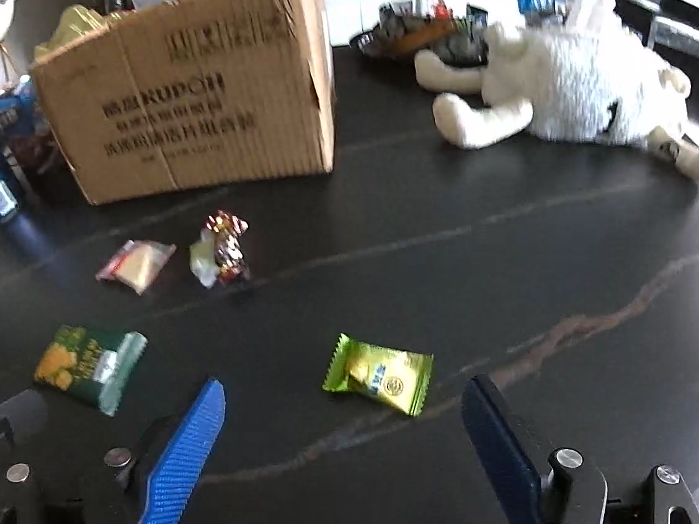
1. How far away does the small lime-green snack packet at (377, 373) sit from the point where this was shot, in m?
Roughly 0.172 metres.
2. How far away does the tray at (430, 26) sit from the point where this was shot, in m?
Roughly 0.374 metres.
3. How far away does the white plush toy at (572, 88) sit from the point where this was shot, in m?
Roughly 0.256 metres.
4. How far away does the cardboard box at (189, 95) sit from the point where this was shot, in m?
Roughly 0.228 metres.
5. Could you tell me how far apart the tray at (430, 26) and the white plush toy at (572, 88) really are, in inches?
About 7.9 inches, straight-line.
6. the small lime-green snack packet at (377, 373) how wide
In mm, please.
About 26 millimetres, judging by the image.
